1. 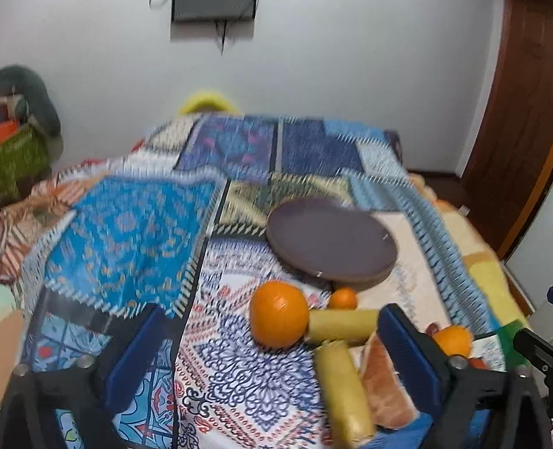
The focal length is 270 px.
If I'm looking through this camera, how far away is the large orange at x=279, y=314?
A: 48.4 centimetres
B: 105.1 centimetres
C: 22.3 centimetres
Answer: C
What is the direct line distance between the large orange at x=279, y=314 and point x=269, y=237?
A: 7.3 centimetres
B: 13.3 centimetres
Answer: B
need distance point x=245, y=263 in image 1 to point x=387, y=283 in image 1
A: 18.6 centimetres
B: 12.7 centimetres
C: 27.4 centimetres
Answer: A
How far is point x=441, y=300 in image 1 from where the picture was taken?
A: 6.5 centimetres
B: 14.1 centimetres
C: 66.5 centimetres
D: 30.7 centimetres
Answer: D
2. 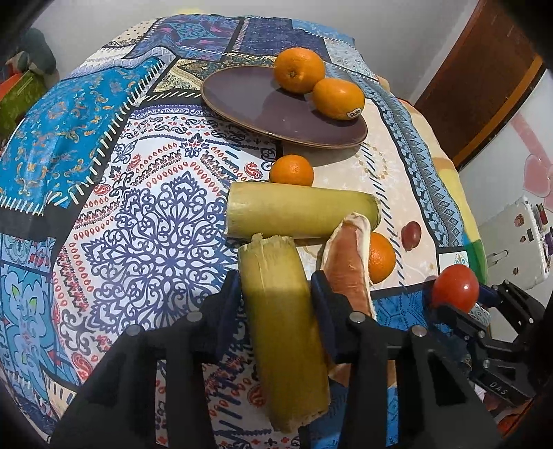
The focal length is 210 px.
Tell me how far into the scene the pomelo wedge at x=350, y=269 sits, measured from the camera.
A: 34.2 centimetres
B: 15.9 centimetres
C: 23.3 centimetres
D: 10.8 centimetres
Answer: D
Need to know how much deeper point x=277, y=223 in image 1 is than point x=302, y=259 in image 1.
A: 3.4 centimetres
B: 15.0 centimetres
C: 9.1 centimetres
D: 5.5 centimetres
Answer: D
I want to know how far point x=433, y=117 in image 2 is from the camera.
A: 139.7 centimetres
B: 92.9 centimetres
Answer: A
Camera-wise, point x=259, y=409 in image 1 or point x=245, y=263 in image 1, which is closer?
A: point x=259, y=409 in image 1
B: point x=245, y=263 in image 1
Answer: A
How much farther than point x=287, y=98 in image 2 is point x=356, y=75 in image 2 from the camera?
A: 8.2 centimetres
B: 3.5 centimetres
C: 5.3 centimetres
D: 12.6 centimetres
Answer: D
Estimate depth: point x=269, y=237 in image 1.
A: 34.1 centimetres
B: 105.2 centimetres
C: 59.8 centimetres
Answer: A
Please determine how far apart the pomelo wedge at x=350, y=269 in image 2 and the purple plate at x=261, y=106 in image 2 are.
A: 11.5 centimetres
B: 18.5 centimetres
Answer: B
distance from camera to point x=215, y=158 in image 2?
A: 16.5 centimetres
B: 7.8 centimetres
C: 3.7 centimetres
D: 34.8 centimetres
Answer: A
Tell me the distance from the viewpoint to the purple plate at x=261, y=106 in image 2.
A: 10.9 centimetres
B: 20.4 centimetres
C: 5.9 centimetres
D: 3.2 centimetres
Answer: B
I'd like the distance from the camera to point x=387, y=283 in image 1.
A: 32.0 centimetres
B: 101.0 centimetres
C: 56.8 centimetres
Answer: A
